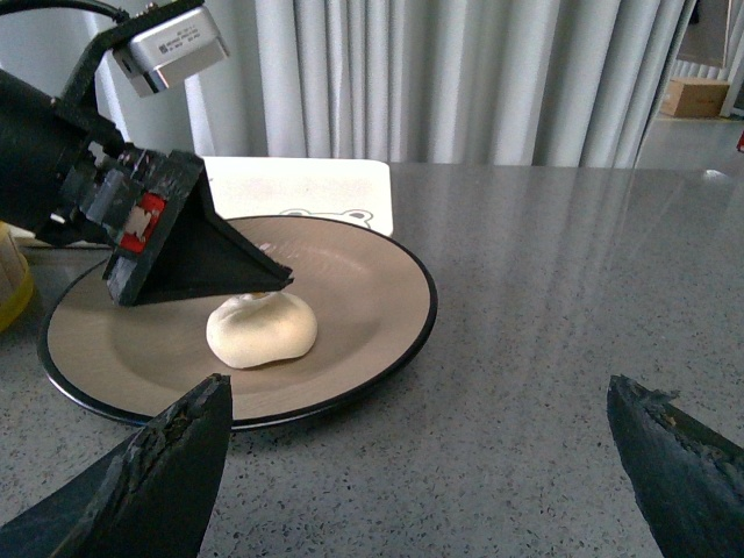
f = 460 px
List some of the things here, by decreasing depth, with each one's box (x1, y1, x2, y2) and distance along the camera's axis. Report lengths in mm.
- yellow wooden container: [0, 222, 34, 331], 346 mm
- beige round plate: [40, 216, 437, 429], 307 mm

